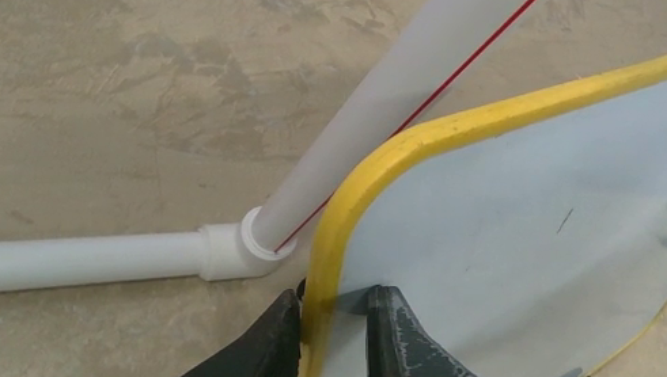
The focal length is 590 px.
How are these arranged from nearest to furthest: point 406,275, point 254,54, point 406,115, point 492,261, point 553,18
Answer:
point 406,275, point 492,261, point 406,115, point 254,54, point 553,18

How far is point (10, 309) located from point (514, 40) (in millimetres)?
500

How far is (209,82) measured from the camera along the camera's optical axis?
0.42m

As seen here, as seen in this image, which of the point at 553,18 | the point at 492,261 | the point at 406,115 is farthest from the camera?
the point at 553,18

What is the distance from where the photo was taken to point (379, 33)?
0.52 metres

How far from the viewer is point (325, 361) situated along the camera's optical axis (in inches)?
6.08

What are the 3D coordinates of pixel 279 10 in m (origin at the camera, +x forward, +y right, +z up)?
(0.479, -0.043, 0.144)

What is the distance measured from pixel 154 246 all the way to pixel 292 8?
0.25 m

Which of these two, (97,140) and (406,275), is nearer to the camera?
(406,275)

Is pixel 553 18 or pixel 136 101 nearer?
pixel 136 101

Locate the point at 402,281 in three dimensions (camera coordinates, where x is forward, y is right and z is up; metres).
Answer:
(0.153, 0.018, -0.025)

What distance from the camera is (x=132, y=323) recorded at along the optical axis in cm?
33.3

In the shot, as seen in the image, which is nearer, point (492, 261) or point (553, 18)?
point (492, 261)

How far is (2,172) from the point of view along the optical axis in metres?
0.34

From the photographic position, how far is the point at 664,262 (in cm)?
33.1

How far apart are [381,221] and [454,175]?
0.071 ft

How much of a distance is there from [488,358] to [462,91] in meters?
0.34

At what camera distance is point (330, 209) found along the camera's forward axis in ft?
0.41

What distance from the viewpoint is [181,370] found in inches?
13.06

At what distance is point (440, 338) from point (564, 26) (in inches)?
21.75

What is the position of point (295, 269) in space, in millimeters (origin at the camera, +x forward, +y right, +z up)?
(386, -24, -53)

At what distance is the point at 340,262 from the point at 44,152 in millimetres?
286

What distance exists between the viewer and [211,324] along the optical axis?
1.145 ft
